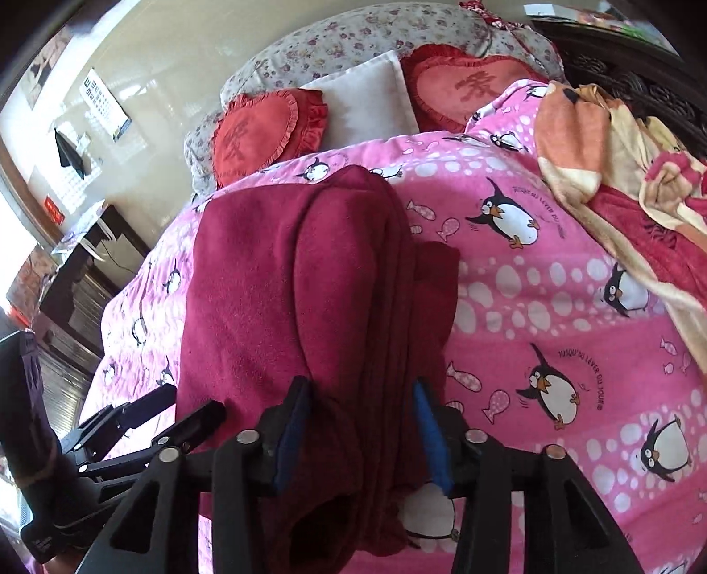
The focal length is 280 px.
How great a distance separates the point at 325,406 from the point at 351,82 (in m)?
0.738

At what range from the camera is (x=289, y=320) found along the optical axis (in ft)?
0.430

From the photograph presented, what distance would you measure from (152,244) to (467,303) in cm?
200.7

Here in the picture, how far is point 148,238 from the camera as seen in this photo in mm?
1479

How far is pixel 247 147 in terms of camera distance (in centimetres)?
59.9

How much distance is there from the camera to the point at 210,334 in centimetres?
15.6

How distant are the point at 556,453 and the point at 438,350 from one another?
0.278ft

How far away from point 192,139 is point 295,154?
539 millimetres

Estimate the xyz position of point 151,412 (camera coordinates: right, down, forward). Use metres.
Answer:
(-0.162, 0.094, 0.158)

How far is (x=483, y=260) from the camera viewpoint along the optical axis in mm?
179

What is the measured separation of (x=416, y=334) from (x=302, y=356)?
0.189ft

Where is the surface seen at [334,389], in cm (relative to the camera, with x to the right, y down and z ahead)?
(-0.8, 4.3, 11.0)

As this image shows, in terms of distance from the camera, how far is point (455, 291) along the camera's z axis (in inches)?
6.36

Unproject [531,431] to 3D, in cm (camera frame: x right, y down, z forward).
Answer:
(10.7, 8.3, 12.2)

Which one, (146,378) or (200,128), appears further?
(200,128)

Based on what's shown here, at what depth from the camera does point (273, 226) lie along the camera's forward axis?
0.168 meters

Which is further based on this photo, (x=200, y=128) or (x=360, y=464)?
(x=200, y=128)

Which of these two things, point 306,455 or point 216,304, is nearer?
point 306,455

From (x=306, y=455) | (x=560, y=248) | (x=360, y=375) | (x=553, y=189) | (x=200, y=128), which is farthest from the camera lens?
(x=200, y=128)

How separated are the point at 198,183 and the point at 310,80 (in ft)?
1.831

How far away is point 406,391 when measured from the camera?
0.121 meters

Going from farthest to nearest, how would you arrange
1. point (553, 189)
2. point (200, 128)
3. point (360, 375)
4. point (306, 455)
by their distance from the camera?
point (200, 128), point (553, 189), point (360, 375), point (306, 455)

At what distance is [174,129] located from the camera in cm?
96.8
